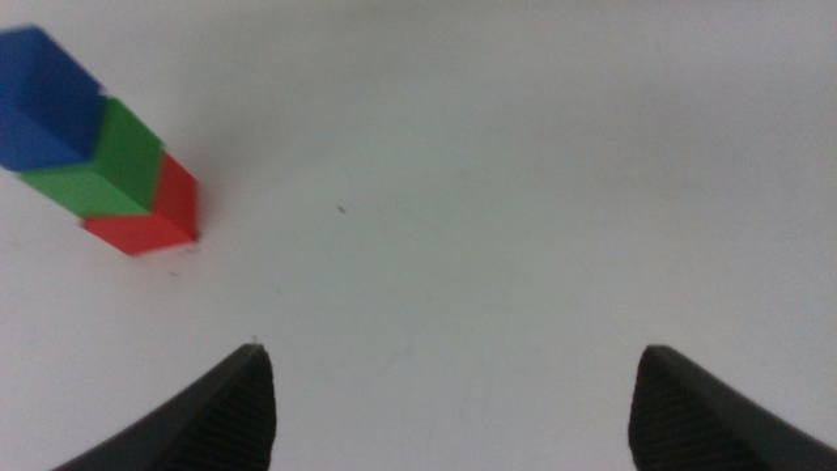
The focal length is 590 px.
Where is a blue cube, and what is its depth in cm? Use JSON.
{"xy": [50, 100], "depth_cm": 29.5}
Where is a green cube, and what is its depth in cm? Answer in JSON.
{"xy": [102, 187], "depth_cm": 33.2}
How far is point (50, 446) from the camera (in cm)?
38.1
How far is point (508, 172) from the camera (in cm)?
41.9
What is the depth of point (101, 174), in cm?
32.5
